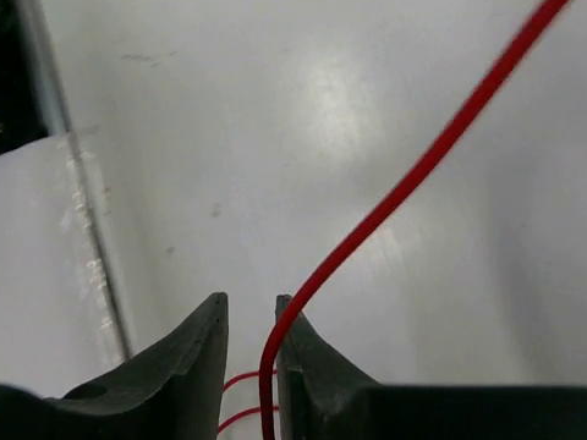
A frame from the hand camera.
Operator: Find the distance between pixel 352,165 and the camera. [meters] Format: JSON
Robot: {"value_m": 0.304}
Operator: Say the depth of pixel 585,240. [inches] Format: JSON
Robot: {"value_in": 10.9}
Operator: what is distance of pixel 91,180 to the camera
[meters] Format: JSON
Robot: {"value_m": 0.330}
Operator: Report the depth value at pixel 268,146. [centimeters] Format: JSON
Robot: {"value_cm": 31.5}
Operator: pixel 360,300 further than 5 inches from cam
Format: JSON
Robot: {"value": true}
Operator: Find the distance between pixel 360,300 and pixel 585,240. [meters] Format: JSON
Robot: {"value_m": 0.130}
